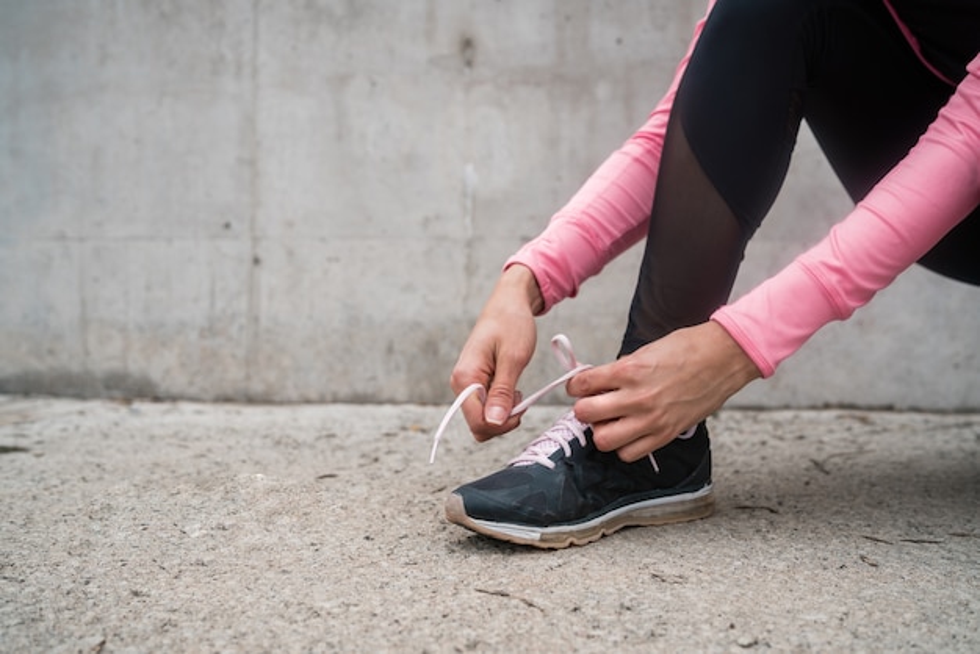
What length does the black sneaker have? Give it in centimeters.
25.4 centimetres
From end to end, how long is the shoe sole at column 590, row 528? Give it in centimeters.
25.6 centimetres
